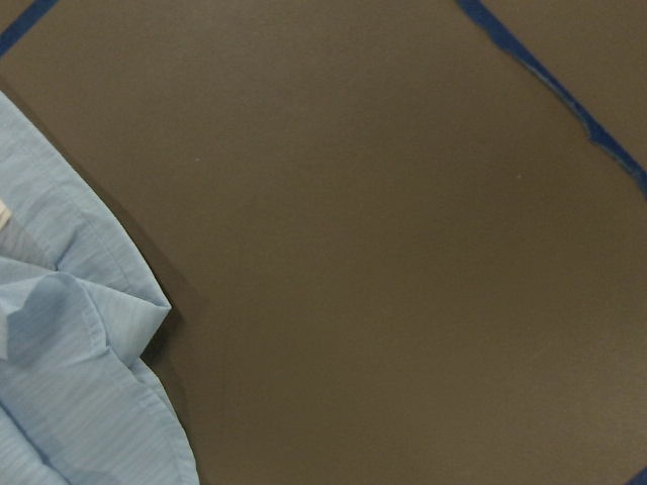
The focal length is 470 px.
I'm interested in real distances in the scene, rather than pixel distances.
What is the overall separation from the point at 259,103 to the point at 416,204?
0.10 m

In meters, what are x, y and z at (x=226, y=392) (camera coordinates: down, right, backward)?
(0.081, -0.052, -0.250)

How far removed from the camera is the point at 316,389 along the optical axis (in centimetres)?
24.6

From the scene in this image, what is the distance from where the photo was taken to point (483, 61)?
0.794 feet

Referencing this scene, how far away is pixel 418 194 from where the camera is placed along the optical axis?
24.3 centimetres

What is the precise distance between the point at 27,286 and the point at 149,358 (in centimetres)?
7.9

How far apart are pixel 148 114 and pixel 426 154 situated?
0.498 ft

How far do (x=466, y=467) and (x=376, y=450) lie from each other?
46 millimetres

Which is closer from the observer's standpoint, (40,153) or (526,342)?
(526,342)

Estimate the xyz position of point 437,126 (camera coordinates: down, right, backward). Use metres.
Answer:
(-0.060, 0.059, -0.243)

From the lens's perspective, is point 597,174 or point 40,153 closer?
point 597,174

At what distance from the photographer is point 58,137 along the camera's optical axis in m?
0.26

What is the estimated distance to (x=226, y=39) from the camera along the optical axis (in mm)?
254

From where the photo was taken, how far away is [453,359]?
9.46 inches

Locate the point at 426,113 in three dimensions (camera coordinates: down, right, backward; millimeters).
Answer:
(-67, 53, -244)

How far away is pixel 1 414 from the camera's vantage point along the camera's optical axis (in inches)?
10.21

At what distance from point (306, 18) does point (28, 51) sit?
0.16m

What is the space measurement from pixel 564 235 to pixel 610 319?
0.05 metres

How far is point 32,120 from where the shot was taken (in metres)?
0.26

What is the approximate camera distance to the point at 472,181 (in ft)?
0.79
